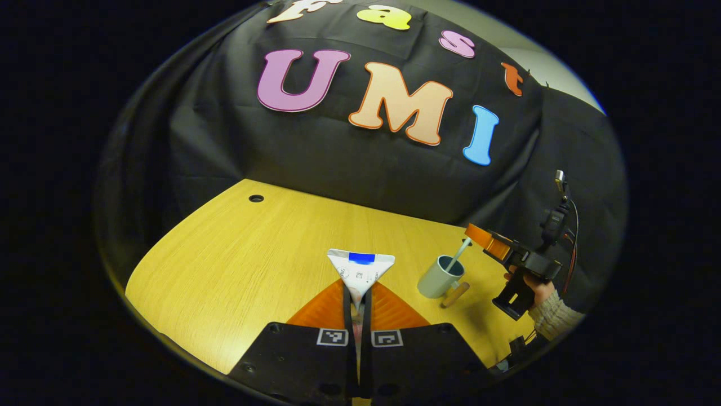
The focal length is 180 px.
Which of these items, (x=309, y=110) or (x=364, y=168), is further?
(x=364, y=168)

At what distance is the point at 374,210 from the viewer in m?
0.745

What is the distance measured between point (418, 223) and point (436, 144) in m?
0.376

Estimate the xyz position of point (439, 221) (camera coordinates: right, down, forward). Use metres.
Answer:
(0.367, 0.070, 0.783)

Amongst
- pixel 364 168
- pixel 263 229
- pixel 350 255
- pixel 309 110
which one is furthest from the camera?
pixel 364 168

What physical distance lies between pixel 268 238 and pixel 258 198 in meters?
0.230

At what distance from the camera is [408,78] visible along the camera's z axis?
0.452m

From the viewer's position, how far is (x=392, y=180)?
26.40 inches

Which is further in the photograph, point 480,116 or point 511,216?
point 511,216

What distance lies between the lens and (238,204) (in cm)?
48.8

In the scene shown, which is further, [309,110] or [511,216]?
[511,216]

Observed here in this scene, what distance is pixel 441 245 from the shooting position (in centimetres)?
61.8

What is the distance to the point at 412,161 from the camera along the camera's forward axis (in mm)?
630

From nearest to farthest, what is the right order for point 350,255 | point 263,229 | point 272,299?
point 350,255 < point 272,299 < point 263,229

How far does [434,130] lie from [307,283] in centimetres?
67.0

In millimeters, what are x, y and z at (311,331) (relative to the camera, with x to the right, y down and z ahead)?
(-23, 67, 66)

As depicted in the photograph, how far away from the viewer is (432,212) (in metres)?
0.756

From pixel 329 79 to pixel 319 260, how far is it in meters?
0.619

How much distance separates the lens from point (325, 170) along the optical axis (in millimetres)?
637

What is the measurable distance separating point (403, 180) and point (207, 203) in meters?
0.713

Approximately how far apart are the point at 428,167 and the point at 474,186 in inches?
9.87

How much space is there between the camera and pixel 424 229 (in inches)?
27.63

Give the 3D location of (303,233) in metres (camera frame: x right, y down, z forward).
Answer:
(-0.160, 0.078, 0.482)
